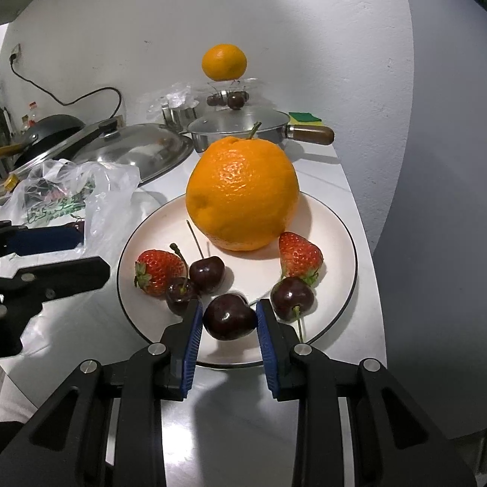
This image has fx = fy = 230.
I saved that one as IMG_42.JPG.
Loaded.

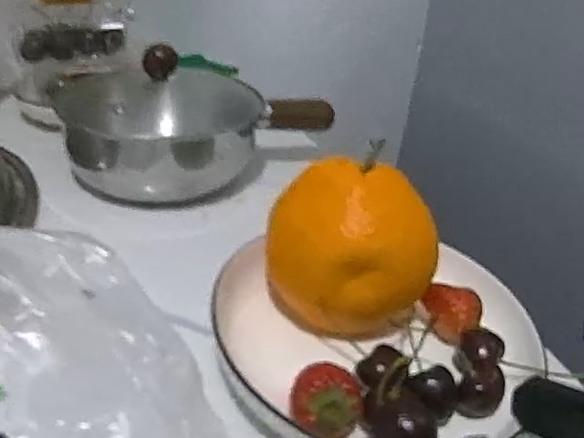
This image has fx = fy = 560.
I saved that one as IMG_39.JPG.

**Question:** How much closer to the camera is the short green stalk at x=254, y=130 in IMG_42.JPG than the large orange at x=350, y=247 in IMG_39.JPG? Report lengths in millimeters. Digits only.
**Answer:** 101

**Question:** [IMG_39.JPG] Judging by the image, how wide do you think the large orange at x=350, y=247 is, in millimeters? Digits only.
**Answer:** 92

